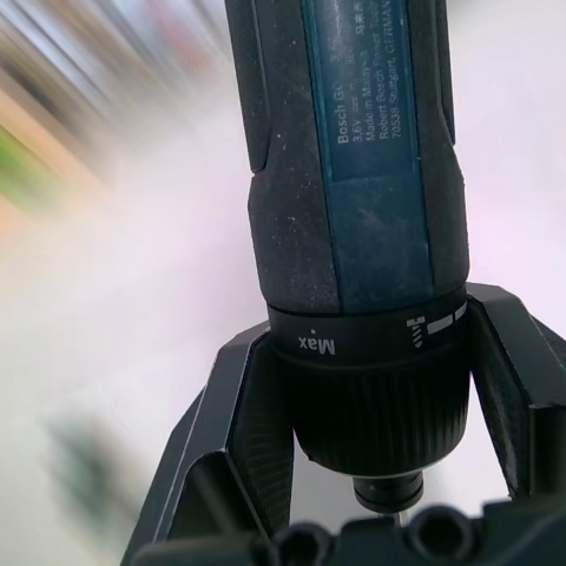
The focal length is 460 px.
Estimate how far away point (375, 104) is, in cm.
6.6
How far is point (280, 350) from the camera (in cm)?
8.0
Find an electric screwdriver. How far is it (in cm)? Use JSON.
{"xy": [356, 206], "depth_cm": 6.8}
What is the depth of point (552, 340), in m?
0.07
